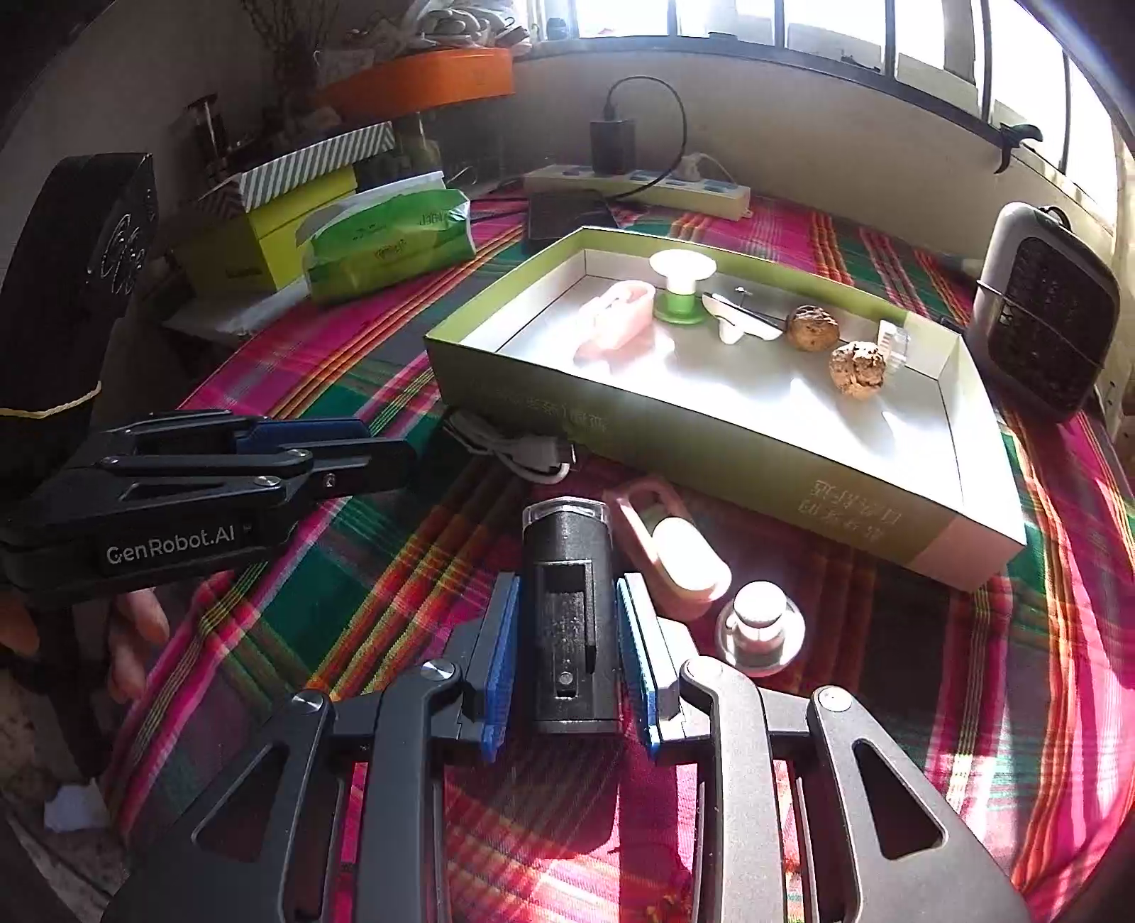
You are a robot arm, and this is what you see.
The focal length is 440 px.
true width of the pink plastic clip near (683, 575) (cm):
2.1
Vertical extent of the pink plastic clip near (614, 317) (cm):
2.1
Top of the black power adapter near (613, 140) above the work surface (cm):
8.7
